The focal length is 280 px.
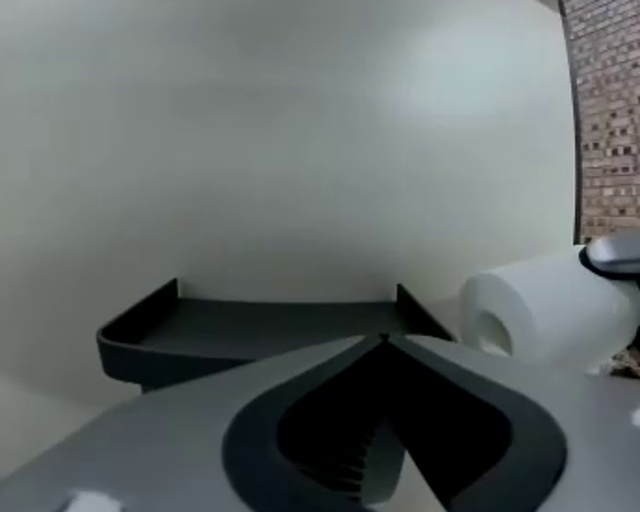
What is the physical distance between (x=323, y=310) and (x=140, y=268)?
0.148 metres

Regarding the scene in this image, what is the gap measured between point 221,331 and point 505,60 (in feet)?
1.153

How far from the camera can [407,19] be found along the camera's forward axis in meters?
0.193

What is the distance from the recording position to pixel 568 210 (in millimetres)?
233

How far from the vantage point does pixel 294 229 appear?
21.6 centimetres

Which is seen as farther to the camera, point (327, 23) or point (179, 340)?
point (327, 23)

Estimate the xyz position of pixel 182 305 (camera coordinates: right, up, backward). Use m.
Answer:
(-0.101, -0.037, -0.205)

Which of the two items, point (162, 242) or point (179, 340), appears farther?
point (162, 242)

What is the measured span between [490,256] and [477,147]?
105 millimetres

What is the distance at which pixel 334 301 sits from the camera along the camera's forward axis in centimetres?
22.7

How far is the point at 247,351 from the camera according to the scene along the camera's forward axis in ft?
0.524

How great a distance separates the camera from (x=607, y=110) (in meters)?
1.099

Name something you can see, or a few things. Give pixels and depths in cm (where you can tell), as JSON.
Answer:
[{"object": "black shelf-like holder", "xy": [247, 331], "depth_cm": 17.8}, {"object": "white toilet paper roll", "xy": [548, 307]}]

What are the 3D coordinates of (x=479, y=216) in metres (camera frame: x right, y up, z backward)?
(0.144, 0.033, -0.225)

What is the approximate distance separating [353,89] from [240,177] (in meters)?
0.115

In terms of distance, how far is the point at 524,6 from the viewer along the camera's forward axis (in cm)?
19.1

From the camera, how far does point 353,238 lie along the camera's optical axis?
221 mm
